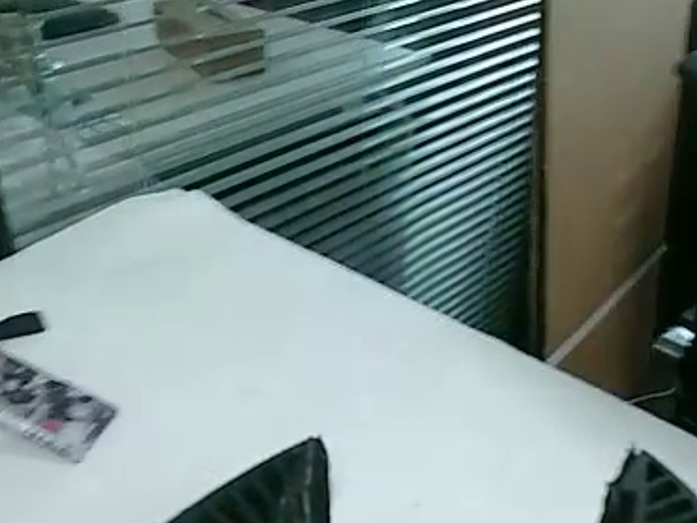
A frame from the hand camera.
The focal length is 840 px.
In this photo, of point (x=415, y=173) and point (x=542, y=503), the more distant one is point (x=415, y=173).
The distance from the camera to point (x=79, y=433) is fifty-one centimetres.
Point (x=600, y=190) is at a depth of one hundred twenty-one centimetres.
